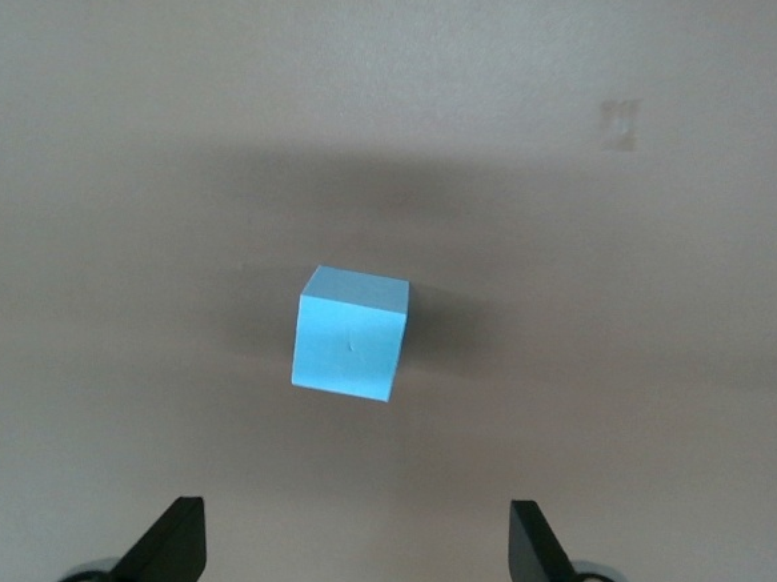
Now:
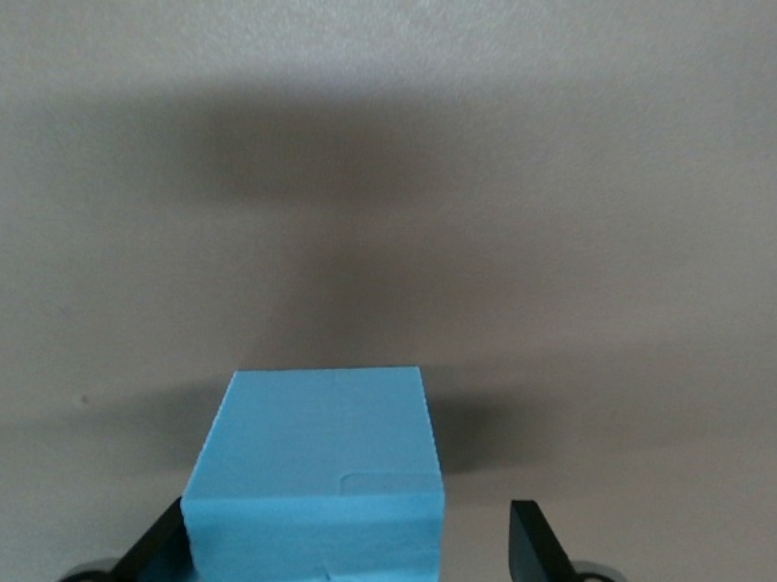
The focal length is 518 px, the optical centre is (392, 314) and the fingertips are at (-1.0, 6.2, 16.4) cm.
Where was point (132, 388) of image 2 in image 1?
[268, 264]
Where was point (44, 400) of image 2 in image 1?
[224, 261]
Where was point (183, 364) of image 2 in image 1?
[295, 257]
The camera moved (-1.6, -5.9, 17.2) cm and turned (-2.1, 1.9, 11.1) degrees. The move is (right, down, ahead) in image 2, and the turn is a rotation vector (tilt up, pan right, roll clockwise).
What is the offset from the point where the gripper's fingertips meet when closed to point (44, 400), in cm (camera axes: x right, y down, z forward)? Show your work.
Match in image 1: (224, 261)
Lens distortion: small
Corrected for the turn = (224, 261) rotated by (2.1, -1.9, -11.1) degrees = (195, 277)
Disparity in x = 195 - 44 = 151 px
Pixels from centre = 195 - 392 = -197 px
Depth = (focal length * move right - pixels from centre * move ahead) / disparity = (518 * (-1.6) - (-197) * 17.2) / 151 = (-828.8 - (-3388.4)) / 151 = 2559.6 / 151 = 17.0 cm
Right of the camera = (x - centre x) * depth / focal length = (44 - 392) * 17.0 / 518 = -11.4 cm
Down from the camera = (y - centre y) * depth / focal length = (400 - 314) * 17.0 / 518 = 2.8 cm
Offset = (right, down, depth) - fingertips = (-11.4, 2.8, 17.0) - (-1.0, 6.2, 16.4) = (-10.4, -3.4, 0.6) cm
Between the fingers? no
